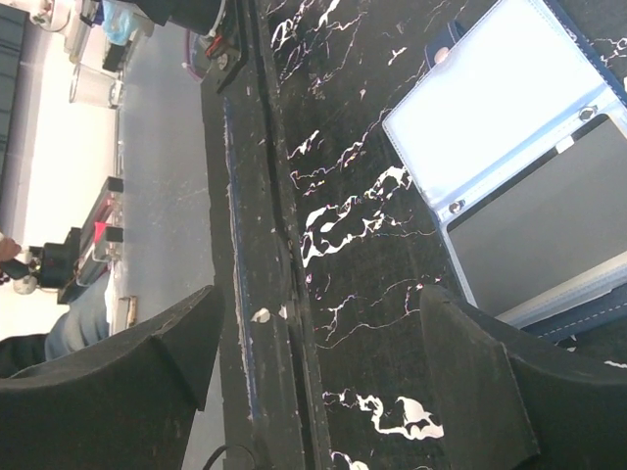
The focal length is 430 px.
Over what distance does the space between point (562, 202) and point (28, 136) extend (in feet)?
8.835

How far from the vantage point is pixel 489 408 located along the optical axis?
0.281 ft

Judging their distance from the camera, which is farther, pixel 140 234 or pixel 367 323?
pixel 140 234

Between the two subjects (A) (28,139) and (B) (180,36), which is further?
(A) (28,139)

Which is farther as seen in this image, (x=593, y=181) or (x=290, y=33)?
(x=290, y=33)

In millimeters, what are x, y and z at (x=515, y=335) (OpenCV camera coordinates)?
(45, 22, 93)

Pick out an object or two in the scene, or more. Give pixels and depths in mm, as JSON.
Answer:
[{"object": "grey card", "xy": [567, 225], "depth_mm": 168}]

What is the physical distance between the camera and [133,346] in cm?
9.0

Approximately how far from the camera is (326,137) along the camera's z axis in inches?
13.01

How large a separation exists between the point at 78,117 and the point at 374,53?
2.632m

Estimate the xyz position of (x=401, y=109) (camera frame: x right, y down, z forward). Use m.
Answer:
(0.049, -0.070, 0.236)

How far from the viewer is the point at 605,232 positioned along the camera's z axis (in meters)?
0.156

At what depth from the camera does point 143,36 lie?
87.6cm

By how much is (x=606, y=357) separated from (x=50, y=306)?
1357 millimetres

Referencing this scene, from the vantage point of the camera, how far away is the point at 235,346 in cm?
40.1

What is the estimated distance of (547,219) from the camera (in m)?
0.175

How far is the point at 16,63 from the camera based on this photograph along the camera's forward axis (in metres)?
2.417

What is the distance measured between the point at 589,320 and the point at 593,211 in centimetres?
4.3
